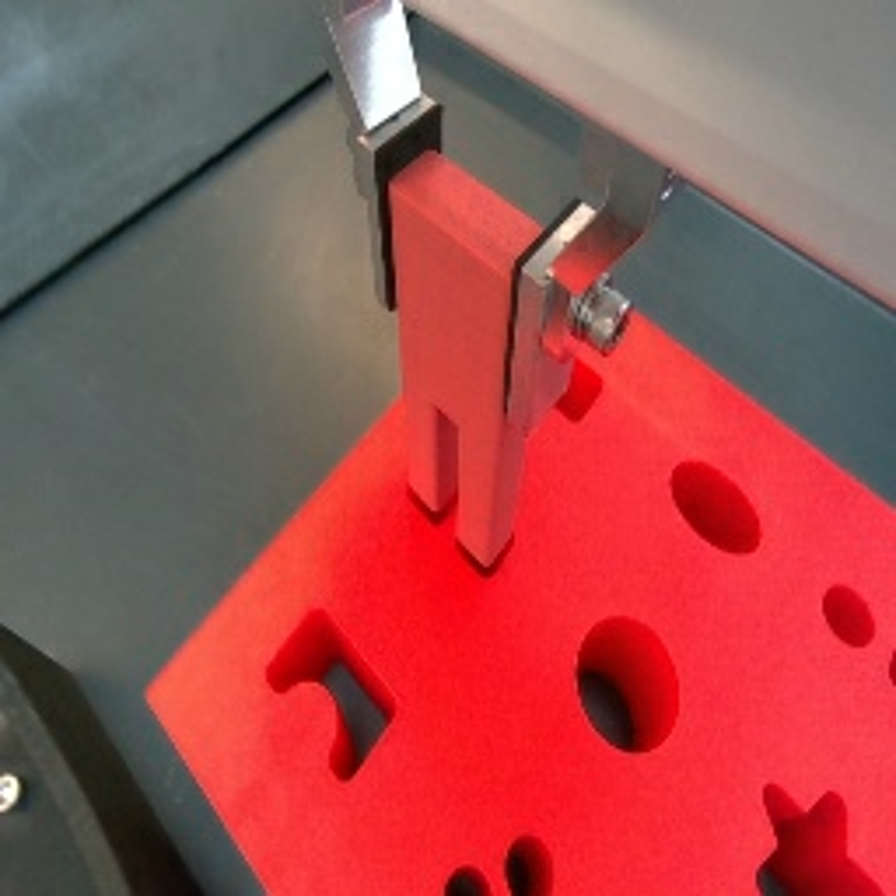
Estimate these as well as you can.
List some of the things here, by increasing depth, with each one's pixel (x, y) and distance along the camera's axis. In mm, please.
- black plastic part: [82, 824], 160 mm
- red shape sorting board: [677, 673], 189 mm

